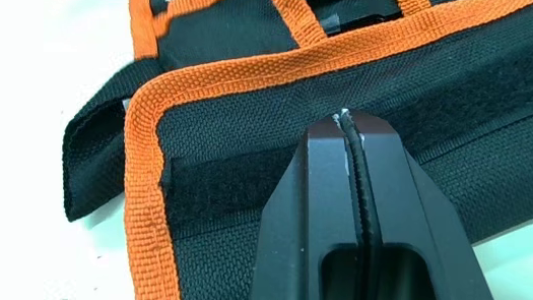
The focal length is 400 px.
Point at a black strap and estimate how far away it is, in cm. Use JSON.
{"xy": [92, 143], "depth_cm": 12.2}
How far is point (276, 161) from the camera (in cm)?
10.3
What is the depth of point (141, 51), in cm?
14.8
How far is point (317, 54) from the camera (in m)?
0.122
